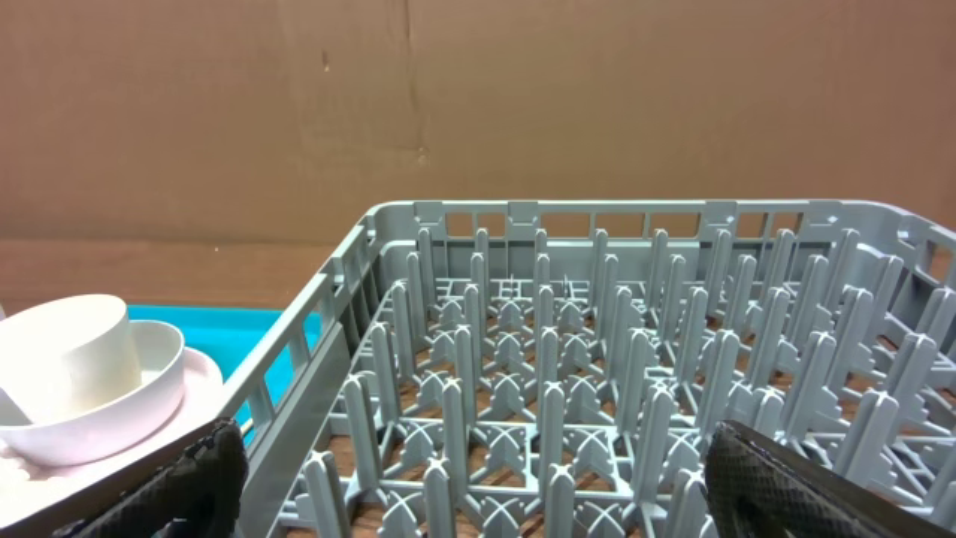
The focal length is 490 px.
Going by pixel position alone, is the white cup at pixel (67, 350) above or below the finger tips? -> above
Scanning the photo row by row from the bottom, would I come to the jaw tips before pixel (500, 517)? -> no
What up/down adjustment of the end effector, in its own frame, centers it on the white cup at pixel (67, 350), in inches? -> 3.7 down
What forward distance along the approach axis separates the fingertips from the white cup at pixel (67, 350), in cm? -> 16.6
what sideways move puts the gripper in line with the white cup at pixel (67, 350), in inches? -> 9.6 to the left
